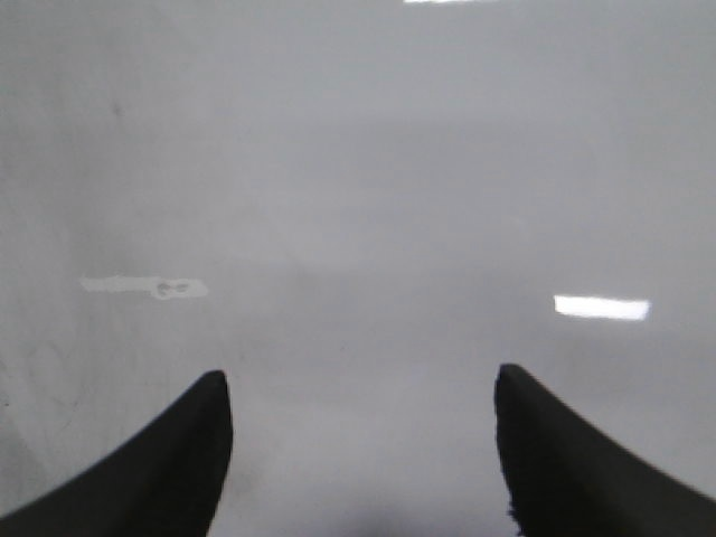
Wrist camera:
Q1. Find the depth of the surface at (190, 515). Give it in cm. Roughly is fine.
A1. 9cm.

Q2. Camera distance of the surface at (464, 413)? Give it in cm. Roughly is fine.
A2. 21cm.

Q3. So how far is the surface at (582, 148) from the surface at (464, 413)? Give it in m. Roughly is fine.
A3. 0.11m.

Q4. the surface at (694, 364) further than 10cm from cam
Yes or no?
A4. Yes.

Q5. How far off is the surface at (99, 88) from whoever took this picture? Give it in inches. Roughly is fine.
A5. 10in.

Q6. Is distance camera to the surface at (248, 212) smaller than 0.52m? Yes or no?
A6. Yes.

